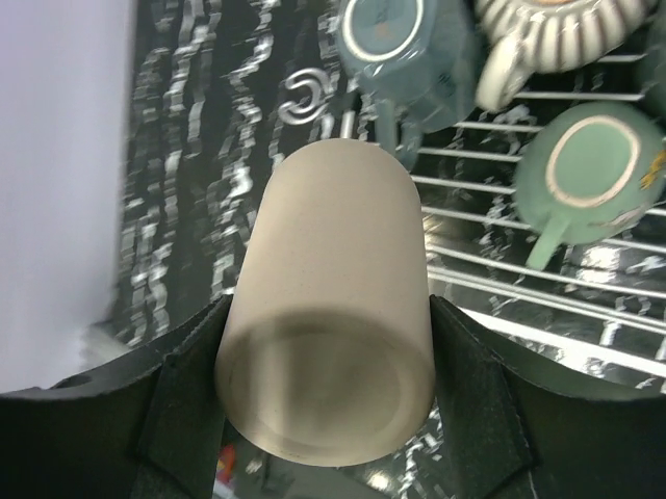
Q1. I want to know how far point (145, 259) is from the camera.
A1. 59.2 centimeters.

Q2. Judging from the image, how far is point (261, 242) from the beige cup at (333, 250)?
A2. 2.7 centimeters.

Q3. Would you say point (196, 288) is behind the beige cup at (333, 250), depth-wise, from the camera's view? (Y/N)
A3. Y.

Q4. Along the viewing direction, how far away is point (94, 254)?
A4. 65.8 centimeters.

Q5. Please identify which of point (361, 377) and point (552, 319) is nearest the camera.
A5. Point (361, 377).

Q6. From the camera, how far is point (447, 167)?
A6. 36.5 centimeters.

Q7. What's the z-distance of point (261, 242) from the camera?
A7. 13.1 centimeters.

Q8. What distance separates point (361, 377) from point (196, 288)?
A8. 47.7 centimeters.

